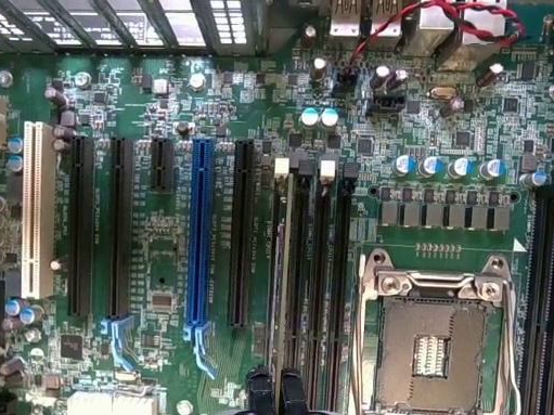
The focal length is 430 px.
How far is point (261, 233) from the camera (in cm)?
21.2
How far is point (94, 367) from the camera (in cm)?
22.4
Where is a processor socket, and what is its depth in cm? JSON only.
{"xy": [432, 352], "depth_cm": 20.8}
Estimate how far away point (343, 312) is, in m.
0.209
